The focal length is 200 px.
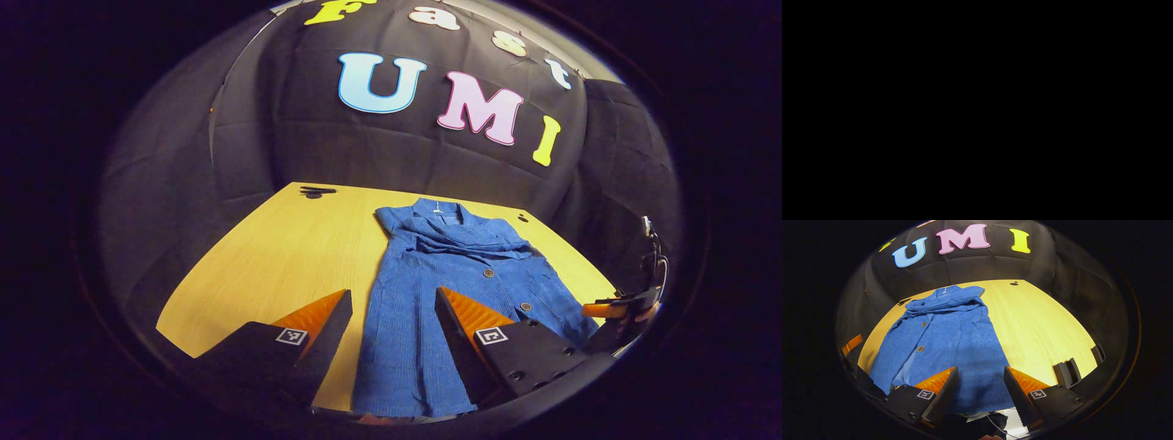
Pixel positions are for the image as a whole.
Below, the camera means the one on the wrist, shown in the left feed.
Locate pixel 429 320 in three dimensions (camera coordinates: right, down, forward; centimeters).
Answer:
(5.2, 15.5, 24.4)

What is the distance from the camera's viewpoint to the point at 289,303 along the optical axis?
9.39 inches

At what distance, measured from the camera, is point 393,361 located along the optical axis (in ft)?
0.60

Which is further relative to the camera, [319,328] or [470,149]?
[470,149]

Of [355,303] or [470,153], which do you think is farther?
[470,153]

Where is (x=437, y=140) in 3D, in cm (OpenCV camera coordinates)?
(16.8, -36.0, 66.1)

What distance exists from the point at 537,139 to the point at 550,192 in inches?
15.14

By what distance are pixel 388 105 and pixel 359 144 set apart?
0.636 ft

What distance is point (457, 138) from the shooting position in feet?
2.17

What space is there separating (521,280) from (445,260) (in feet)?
0.58

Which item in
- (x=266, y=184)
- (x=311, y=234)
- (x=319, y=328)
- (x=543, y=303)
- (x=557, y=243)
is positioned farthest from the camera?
(x=266, y=184)

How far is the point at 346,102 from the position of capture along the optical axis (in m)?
0.54

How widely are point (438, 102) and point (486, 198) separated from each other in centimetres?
53.4

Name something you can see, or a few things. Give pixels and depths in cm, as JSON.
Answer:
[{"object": "wooden table", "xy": [287, 257], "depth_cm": 32.9}, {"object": "blue buttoned garment", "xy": [431, 265], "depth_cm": 35.5}]

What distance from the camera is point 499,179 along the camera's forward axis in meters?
0.78

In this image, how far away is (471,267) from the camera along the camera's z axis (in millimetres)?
363

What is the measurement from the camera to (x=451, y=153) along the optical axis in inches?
27.45

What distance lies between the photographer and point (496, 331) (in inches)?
2.88
